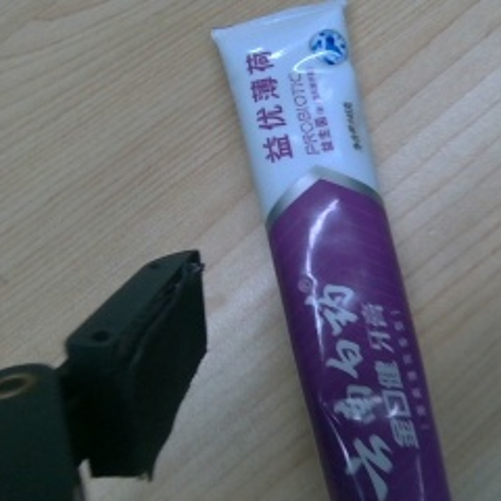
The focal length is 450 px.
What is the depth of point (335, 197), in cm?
12.7
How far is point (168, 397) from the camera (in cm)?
7.7
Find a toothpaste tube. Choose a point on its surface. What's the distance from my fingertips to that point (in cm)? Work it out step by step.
Where the fingertips would meet: pixel (362, 276), depth ≈ 11.2 cm
Toothpaste tube: pixel (287, 49), depth ≈ 13.9 cm
Forward = object depth - fingertip depth = 13.9 - 11.2 = 2.7 cm
Right of the fingertips ≈ -2.1 cm
Down from the fingertips ≈ -6.9 cm
Distance = √(forward² + right² + down²) = √(2.7² + (-2.1)² + (-6.9)²) = 7.7 cm
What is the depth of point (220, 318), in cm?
14.2
